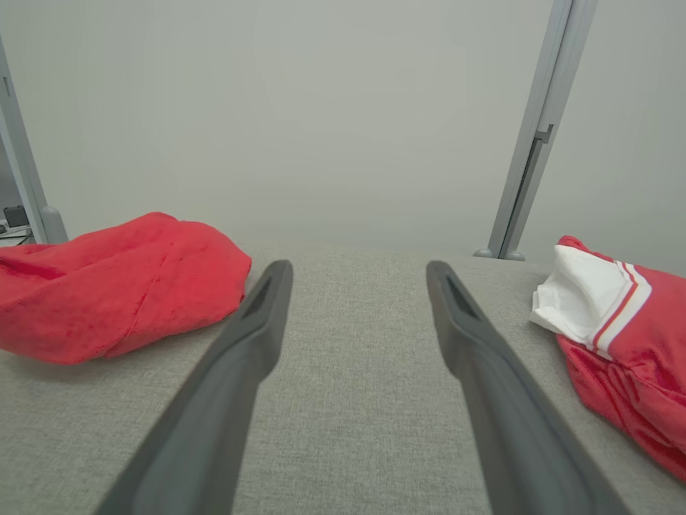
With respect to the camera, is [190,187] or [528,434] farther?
[190,187]

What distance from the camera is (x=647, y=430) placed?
0.189 m

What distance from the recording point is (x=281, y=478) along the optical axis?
7.45 inches

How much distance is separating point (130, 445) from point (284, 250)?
25.3 centimetres

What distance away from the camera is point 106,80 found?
64.0 centimetres

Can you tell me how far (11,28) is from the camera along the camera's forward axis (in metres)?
0.612

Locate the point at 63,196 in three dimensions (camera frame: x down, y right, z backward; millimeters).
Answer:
(-130, -591, -766)

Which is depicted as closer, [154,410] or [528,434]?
[528,434]

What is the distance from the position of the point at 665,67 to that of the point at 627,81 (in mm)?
65

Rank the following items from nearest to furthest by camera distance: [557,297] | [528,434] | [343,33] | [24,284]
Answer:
1. [528,434]
2. [24,284]
3. [557,297]
4. [343,33]

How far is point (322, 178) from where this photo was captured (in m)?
0.683

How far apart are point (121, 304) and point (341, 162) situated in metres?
0.496

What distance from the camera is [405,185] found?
67.1 cm

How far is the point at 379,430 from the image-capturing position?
0.697 feet

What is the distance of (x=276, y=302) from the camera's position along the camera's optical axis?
89 millimetres

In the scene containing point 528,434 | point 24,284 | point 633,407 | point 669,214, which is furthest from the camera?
point 669,214

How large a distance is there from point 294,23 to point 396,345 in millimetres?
552

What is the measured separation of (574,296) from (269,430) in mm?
260

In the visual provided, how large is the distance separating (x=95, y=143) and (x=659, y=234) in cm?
114.5

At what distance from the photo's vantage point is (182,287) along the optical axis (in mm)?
267

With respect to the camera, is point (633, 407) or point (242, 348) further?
point (633, 407)

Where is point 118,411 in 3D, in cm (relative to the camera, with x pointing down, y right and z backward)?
(9.4, -13.7, -22.2)

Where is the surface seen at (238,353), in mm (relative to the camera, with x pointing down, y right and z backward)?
(20, -21, -74)
